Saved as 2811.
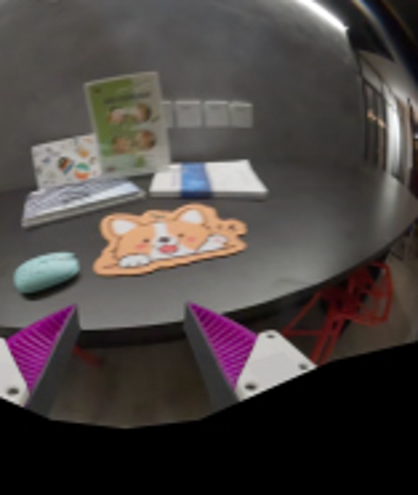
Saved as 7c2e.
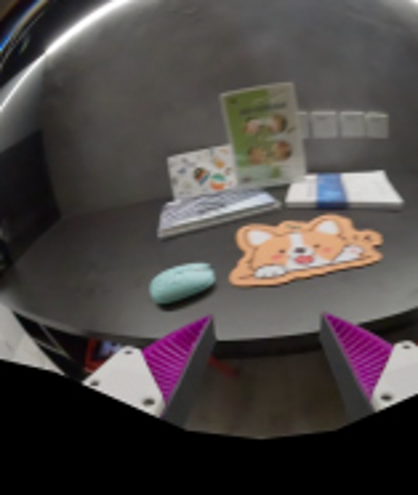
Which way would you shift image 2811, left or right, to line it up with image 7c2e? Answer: right
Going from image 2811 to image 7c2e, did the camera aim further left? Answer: yes
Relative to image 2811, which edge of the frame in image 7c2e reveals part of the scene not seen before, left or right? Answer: left
